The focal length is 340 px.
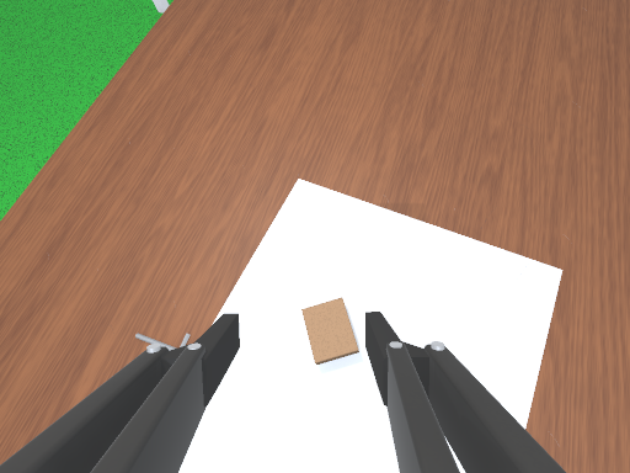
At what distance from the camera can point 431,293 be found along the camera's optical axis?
0.431 metres

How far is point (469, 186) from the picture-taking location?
49.0cm

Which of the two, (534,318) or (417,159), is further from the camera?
(417,159)

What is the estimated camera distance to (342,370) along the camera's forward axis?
15.99 inches

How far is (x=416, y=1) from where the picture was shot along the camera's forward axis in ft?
2.237

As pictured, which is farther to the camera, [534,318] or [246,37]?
[246,37]

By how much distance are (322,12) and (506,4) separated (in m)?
0.350

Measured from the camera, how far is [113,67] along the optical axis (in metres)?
2.165

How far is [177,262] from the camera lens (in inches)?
19.63

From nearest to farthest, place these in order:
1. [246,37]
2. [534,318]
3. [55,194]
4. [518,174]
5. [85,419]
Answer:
[85,419] < [534,318] < [518,174] < [55,194] < [246,37]

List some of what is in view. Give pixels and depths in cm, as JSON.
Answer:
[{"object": "box", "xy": [330, 331], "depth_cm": 40.5}, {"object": "hex key", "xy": [151, 340], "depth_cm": 44.8}]

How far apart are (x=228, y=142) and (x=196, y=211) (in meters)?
0.138

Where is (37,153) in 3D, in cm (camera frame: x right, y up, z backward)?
(-155.5, 46.5, -191.6)

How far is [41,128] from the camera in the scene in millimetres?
2002

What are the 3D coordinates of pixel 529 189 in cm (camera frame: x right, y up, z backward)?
(29.9, 6.6, -47.6)

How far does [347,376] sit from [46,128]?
2.399 m

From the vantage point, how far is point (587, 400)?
0.362m

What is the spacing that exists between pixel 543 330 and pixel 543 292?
47mm
